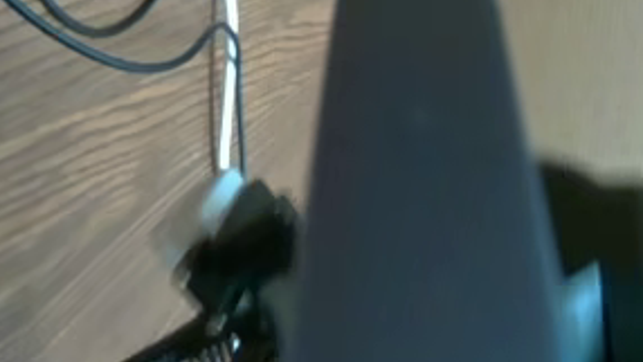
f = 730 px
[request] Tell me the distance between the camera and pixel (88, 37). (in m) Roughly is fine. Format: JSON
[reply] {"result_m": 0.39}
[request] What's the depth to pixel (95, 68) (m)? Roughly is fine. Format: JSON
[reply] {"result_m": 0.40}
[request] Pixel (55, 61) and pixel (457, 28): which of them is farther from the lens? Format: JSON
[reply] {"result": "pixel (55, 61)"}
[request] How much more depth does pixel (628, 106) have than pixel (192, 19) (m)? Roughly is fine. Format: JSON
[reply] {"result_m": 0.37}
[request] How far would I have to move to get from pixel (473, 86) to pixel (88, 37) in a straight line (m)? Roughly is fine. Format: JSON
[reply] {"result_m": 0.36}
